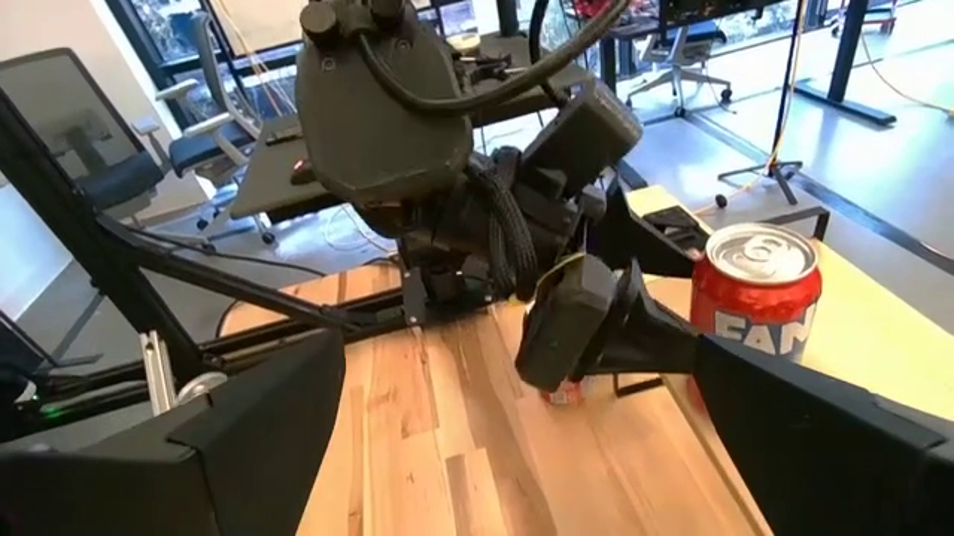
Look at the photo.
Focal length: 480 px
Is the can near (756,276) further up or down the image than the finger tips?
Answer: up
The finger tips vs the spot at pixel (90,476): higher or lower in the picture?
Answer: higher
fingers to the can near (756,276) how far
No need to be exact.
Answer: 0.20m
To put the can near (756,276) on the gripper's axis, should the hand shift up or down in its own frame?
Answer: down
